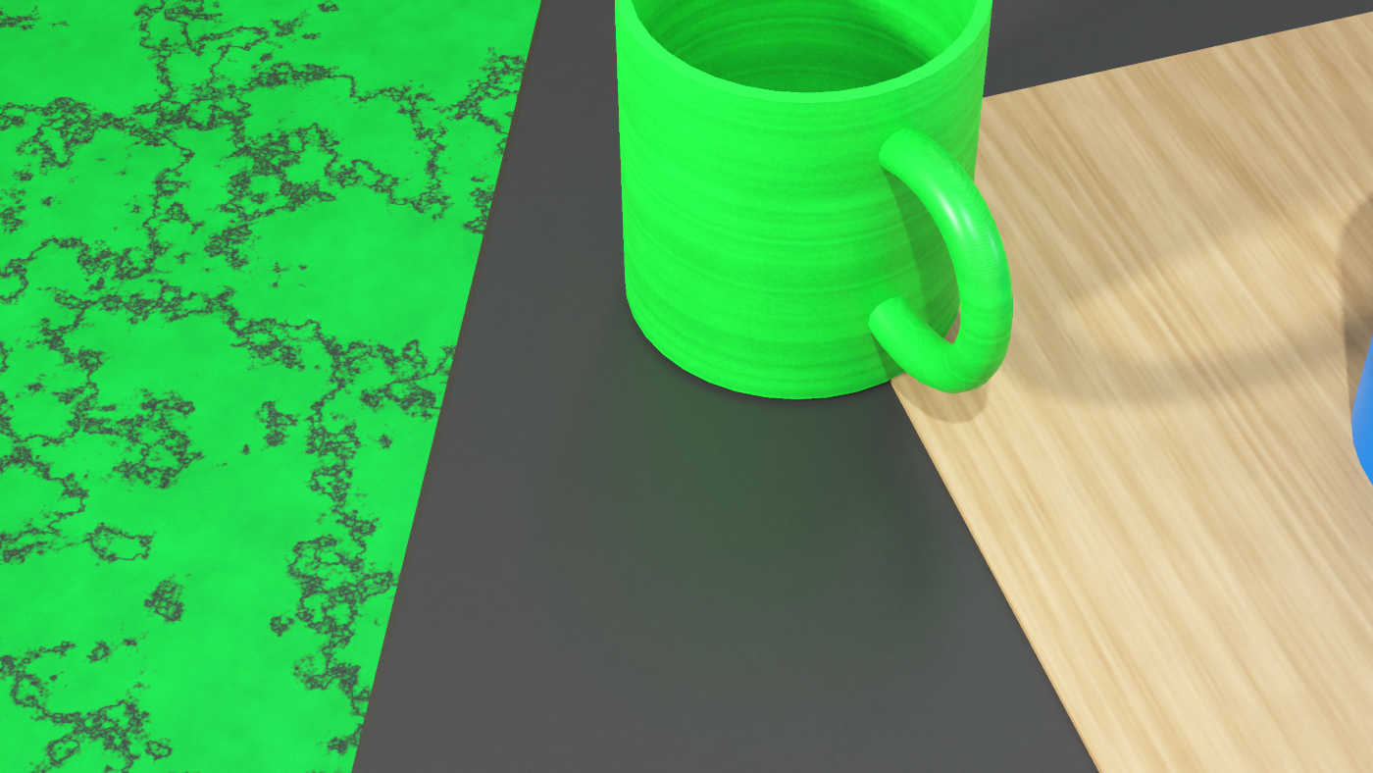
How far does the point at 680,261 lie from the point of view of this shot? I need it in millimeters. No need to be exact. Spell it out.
four hundred ninety-two millimetres

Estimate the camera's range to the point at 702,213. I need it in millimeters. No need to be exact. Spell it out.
four hundred seventy-eight millimetres

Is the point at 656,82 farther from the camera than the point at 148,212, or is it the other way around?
the point at 148,212

